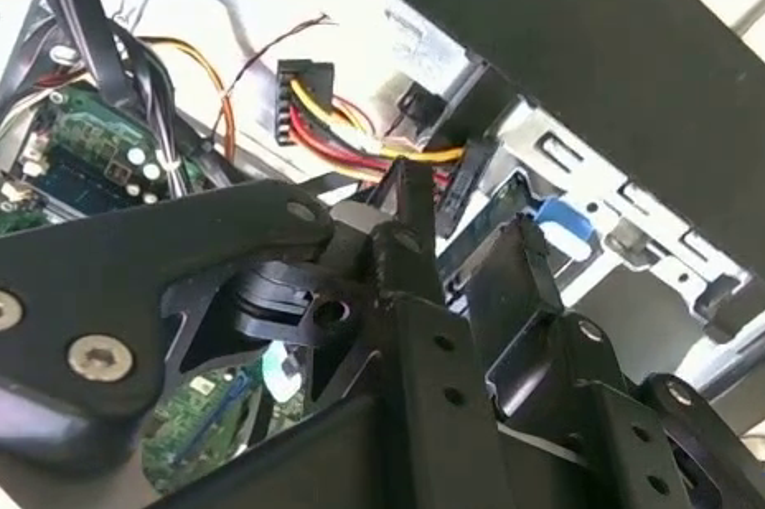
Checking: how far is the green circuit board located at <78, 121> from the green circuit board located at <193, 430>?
Approx. 21 cm
